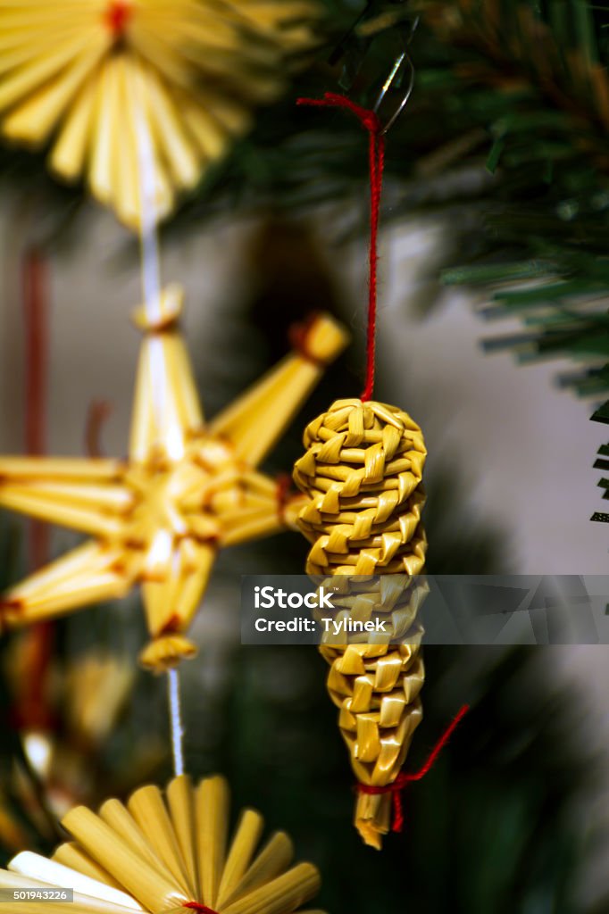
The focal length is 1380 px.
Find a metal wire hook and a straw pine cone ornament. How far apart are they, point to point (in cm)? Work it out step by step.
Metal wire hook: at (392, 78), depth ≈ 24.1 cm
Straw pine cone ornament: at (367, 545), depth ≈ 22.5 cm
Gap across the image ≈ 8.1 cm
Depth gap = 24.1 - 22.5 = 1.6 cm
Distance = √(gap across the image² + depth gap²) = √(8.1² + 1.6²) = 8.3 cm
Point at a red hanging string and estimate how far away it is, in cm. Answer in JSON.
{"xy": [376, 207], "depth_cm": 23.1}
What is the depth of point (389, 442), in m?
0.222
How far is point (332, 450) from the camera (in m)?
0.223
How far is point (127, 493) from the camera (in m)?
0.329
